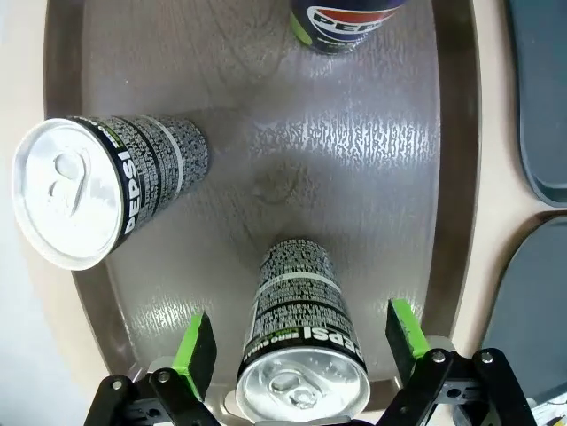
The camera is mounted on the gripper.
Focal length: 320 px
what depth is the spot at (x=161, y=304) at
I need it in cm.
Roughly 23.7 cm from the viewpoint.
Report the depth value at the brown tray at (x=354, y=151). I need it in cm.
Approximately 19.7 cm.
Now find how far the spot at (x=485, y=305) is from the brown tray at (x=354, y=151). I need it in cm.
Roughly 18.3 cm.
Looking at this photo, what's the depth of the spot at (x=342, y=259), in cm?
Estimated at 22.2 cm.
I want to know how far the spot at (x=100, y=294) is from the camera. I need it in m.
0.223 m.
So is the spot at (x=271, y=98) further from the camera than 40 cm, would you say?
no
